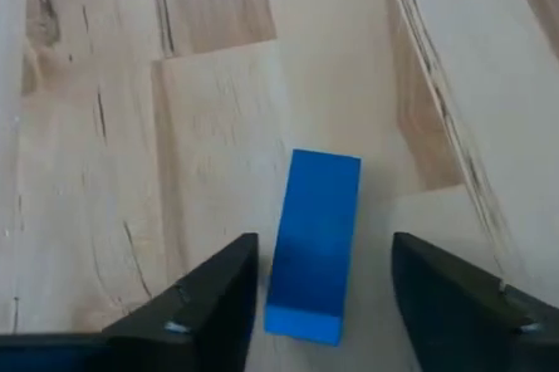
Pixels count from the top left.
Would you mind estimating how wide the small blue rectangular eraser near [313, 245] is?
17 mm.
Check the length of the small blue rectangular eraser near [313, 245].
44 mm.
